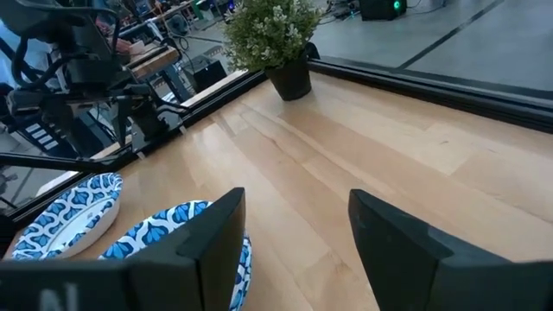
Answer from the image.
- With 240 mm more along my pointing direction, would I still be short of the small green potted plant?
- Yes.
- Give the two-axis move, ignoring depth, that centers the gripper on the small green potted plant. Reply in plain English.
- 21 mm to the left and 88 mm up to line up with the small green potted plant.
